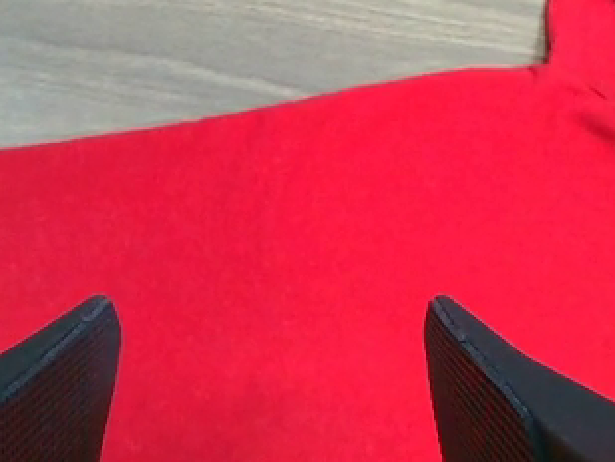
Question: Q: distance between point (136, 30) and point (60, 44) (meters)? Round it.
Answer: 0.03 meters

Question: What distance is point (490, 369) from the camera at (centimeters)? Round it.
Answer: 11 centimeters

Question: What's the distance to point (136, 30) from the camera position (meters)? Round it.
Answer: 0.31 meters

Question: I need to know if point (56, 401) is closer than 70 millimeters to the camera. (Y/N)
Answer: N

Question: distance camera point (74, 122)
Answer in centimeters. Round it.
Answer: 30 centimeters

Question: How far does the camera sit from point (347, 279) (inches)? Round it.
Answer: 13 inches

